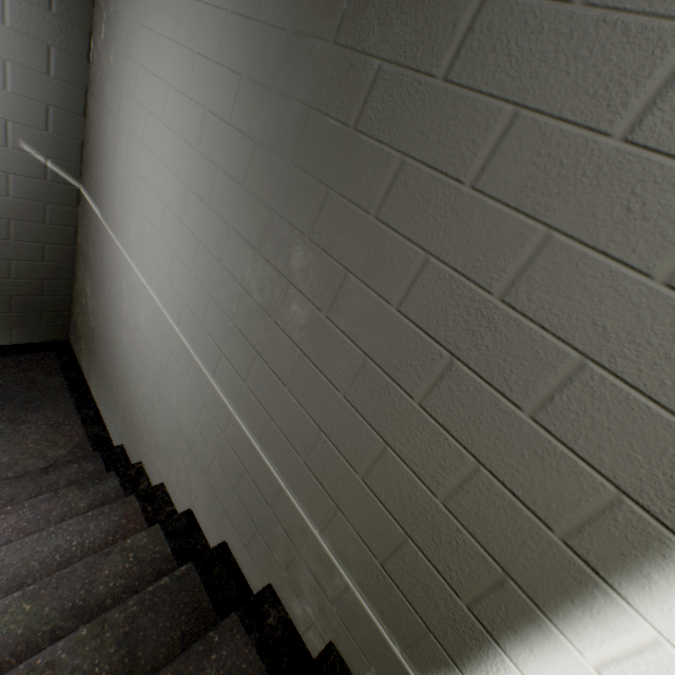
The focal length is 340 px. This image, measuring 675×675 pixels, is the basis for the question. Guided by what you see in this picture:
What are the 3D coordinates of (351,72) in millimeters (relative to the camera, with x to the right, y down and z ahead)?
(39, -733, 933)

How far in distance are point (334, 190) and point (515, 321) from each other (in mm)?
630

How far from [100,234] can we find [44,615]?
2.19m

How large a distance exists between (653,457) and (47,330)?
13.4 ft

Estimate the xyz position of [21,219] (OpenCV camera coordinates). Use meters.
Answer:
(-2.34, -0.87, 2.50)

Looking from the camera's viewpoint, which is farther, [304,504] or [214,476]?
[214,476]

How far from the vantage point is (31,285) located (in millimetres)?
2797

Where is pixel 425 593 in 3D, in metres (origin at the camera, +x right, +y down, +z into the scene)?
(0.24, 0.71, 0.94)

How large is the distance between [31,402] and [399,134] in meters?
3.30

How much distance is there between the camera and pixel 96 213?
2.43 metres

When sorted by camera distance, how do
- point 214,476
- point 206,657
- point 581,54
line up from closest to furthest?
point 581,54 < point 206,657 < point 214,476

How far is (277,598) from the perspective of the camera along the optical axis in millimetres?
1392

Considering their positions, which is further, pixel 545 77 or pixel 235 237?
pixel 235 237

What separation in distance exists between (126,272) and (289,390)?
162 cm

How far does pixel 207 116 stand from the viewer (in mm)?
1406

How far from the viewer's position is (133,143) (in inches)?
75.0

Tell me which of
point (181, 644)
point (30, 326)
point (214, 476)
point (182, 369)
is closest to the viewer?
point (181, 644)

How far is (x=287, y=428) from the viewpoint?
1.26 metres

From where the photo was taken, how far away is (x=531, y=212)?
688 millimetres

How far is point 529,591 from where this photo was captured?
759 millimetres

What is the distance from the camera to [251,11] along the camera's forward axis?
1171 millimetres

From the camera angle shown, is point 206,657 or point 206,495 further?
point 206,495

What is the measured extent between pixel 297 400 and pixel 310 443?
16cm
